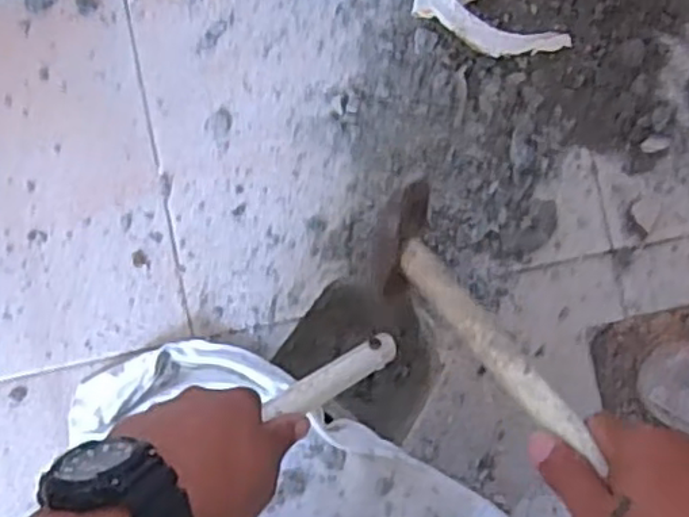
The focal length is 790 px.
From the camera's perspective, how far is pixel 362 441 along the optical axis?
0.541 metres

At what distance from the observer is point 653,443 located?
389 mm

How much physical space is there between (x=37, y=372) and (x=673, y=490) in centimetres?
42.7

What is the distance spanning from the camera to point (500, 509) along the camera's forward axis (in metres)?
0.541

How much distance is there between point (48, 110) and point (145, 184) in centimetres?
8.9

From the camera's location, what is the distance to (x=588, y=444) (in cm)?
42.1

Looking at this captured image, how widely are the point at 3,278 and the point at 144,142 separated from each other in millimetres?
136

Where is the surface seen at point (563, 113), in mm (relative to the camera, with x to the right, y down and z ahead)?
(154, -102, 538)

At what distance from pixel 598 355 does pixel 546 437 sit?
0.137 m

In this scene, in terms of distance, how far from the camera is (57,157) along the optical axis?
58.1 centimetres

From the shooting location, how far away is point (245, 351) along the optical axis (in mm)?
558

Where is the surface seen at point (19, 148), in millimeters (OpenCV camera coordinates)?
(-228, -79, 583)

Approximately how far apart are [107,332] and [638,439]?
365 millimetres

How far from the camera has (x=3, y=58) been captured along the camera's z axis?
58.4 centimetres

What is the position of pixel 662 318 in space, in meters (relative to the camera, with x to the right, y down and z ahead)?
(0.224, 0.043, 0.537)

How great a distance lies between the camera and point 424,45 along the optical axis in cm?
54.8

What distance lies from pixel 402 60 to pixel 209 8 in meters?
0.144

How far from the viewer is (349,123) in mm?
555
